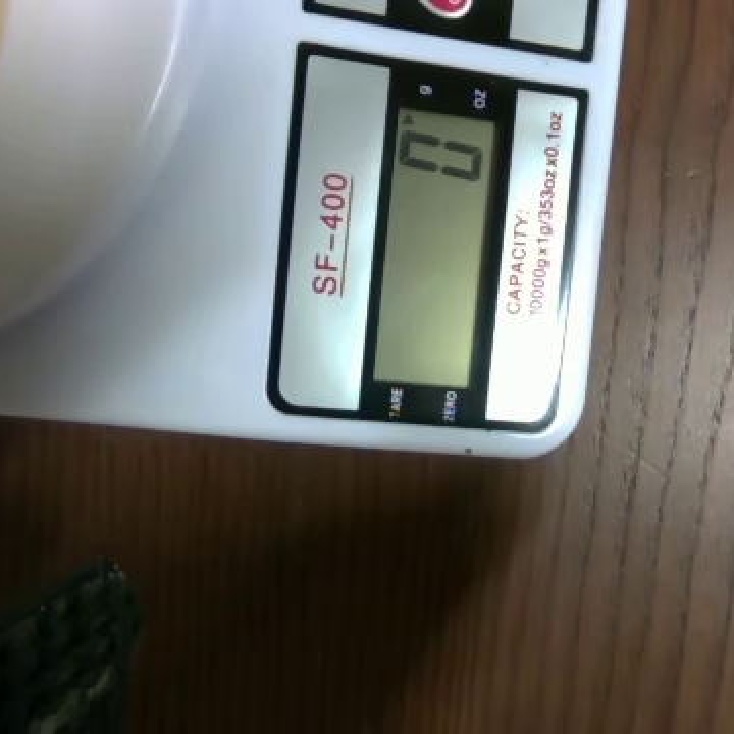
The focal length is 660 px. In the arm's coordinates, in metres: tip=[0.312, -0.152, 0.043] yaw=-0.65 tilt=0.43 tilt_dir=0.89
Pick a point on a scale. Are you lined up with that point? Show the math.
Scale: pixel (145, 266)
Where the gripper would land: (445, 513)
Gap right in the image ≈ -0.054 m
Gap up in the image ≈ 0.052 m
Image right, in the arm's axes = (cos(yaw), sin(yaw)) = (cos(-0.65), sin(-0.65)) = (0.796, -0.605)
Image up, in the arm's axes = (-sin(yaw), cos(yaw)) = (0.605, 0.796)
Move = gap right * image right + gap up * image up = -0.054 * (0.796, -0.605) + 0.052 * (0.605, 0.796) = (-0.012, 0.074) m
Target = tip + move = (0.312, -0.152) + (-0.012, 0.074) = (0.300, -0.078) m
Length of the move = sqrt((-0.012)^2 + 0.074^2) = 0.075 m
Lined up (within 0.02 m)? 0.075 >= 0.02, so no
